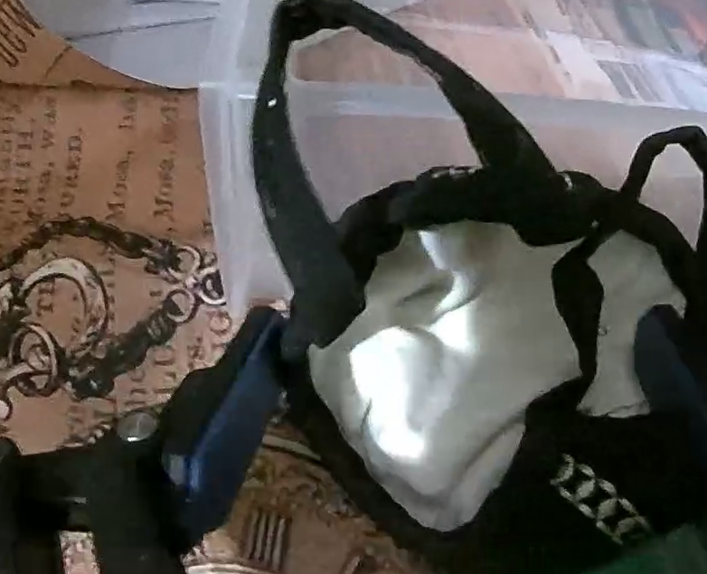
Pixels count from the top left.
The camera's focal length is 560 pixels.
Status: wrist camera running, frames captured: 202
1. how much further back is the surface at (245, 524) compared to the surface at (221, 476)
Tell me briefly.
Close to 3.5 cm.
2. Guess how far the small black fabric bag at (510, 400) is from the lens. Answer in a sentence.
Its depth is about 9.9 cm.
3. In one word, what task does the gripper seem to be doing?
Grasping
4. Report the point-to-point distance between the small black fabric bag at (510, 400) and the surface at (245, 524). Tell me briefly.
roughly 6.8 cm
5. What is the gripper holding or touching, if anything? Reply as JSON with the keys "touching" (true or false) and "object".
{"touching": true, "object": "black fabric item with straps and a pale lining"}
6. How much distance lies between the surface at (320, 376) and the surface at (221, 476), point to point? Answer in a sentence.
The distance is about 3.1 cm.
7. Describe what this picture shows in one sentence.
A gripper with blue pads is at a black fabric item with loop handles and a pale lining, next to a translucent plastic container on a brown surface printed with text and chain designs.
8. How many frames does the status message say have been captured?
202 frames
